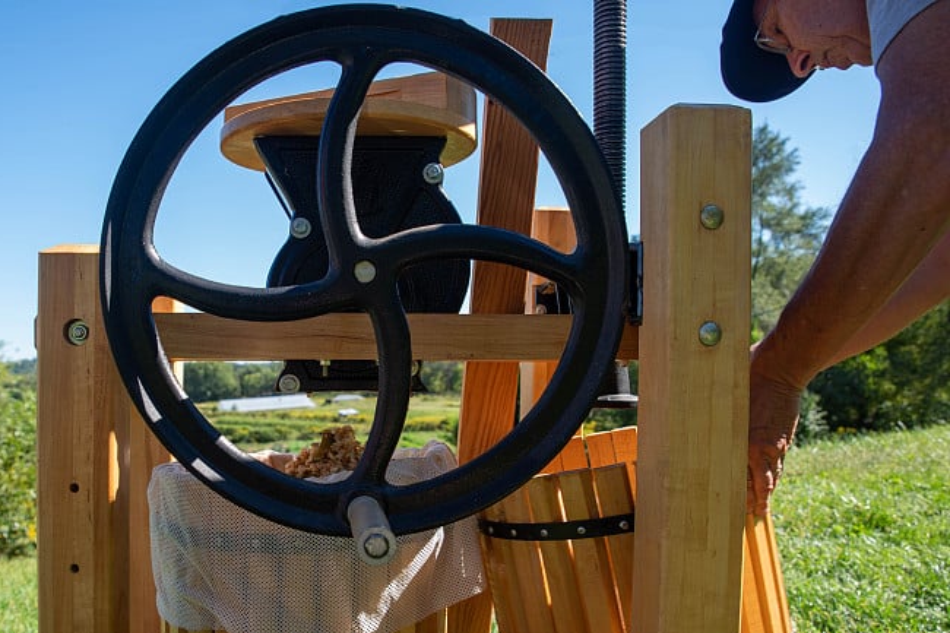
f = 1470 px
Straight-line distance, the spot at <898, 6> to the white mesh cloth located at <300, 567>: 0.87 m.
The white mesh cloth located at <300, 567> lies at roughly 1.60 m from the camera.
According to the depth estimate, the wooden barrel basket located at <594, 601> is 1.66 m from the camera.
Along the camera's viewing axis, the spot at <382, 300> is 1.48 m out.
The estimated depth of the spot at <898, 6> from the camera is 1.54 m.
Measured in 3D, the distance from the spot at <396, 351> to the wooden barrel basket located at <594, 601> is 0.40 m.
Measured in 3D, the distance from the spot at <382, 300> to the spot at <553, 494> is 0.34 m.
